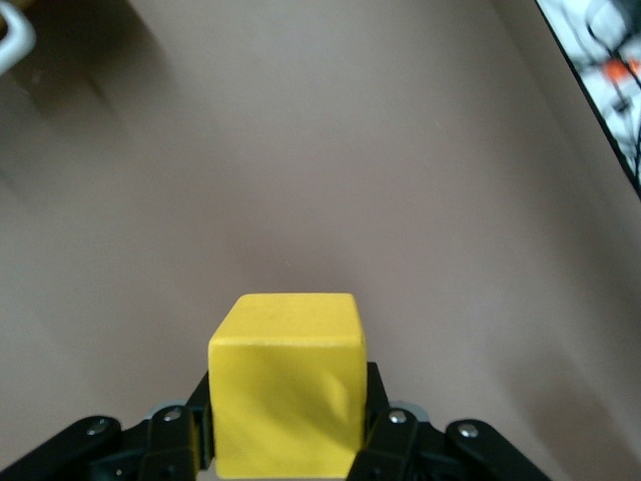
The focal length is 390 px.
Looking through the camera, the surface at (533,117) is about 47 cm away.
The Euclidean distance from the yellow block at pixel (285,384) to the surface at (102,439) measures 5 cm.
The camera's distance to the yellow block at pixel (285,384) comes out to 12 cm.
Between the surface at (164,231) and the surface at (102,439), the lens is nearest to the surface at (102,439).
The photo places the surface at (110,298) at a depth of 52 cm.
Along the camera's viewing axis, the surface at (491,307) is 51 cm out.
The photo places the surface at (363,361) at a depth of 12 cm.
